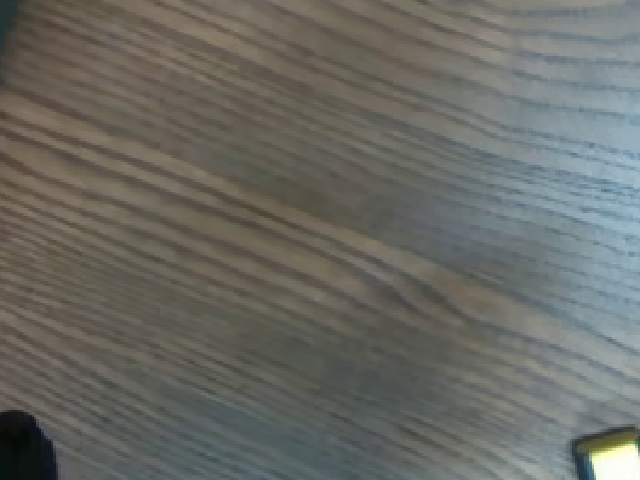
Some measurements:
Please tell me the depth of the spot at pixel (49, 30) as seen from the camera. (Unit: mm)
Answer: Approx. 284 mm
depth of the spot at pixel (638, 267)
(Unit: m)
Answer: Approx. 0.253 m
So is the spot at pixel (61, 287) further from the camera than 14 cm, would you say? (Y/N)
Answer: Y
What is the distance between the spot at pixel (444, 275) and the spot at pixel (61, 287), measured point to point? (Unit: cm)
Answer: Approx. 12.9 cm
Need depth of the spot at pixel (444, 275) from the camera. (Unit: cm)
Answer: Approx. 26.4 cm
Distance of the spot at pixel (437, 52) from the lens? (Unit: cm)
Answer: Approx. 26.1 cm
